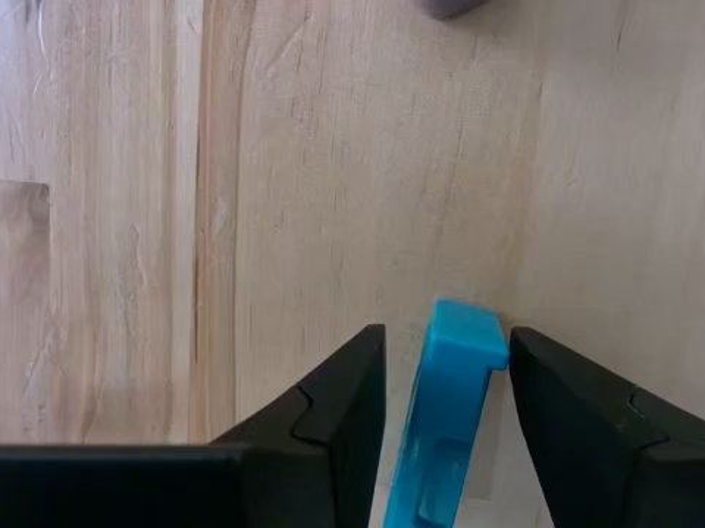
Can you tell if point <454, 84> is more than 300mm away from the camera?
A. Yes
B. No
B
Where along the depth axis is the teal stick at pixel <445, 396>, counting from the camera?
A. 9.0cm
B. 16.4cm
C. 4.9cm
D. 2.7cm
A
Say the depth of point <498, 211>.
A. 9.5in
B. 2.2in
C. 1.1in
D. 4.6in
D
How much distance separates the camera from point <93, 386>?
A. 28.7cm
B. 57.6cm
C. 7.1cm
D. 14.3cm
D
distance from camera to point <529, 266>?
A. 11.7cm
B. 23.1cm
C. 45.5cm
A
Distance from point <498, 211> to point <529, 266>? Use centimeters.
1.6cm
